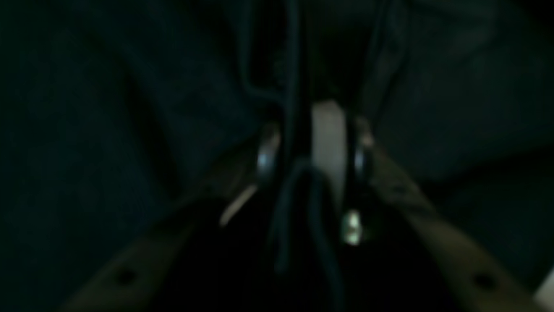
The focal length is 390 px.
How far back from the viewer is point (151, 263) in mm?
67

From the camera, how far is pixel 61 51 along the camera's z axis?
5.34 inches

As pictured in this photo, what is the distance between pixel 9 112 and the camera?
0.13 metres

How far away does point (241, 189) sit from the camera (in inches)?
3.56

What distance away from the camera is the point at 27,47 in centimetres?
13.4

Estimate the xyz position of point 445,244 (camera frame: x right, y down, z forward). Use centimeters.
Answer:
(3.0, 1.6, 6.8)

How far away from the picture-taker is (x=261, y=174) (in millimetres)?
95

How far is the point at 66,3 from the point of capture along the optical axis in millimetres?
137

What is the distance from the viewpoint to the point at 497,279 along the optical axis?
0.06 m

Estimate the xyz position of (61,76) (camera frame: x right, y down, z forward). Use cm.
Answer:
(-7.0, -2.6, 13.4)

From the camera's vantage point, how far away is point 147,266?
66 mm
